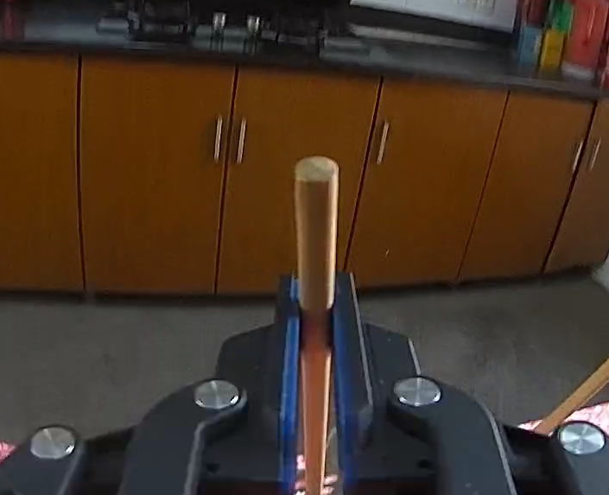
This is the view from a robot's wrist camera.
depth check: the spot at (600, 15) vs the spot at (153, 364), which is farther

The spot at (600, 15).

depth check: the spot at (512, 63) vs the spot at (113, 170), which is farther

The spot at (512, 63).

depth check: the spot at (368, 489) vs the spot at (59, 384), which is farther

The spot at (59, 384).

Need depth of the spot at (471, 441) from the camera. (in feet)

0.2 ft.

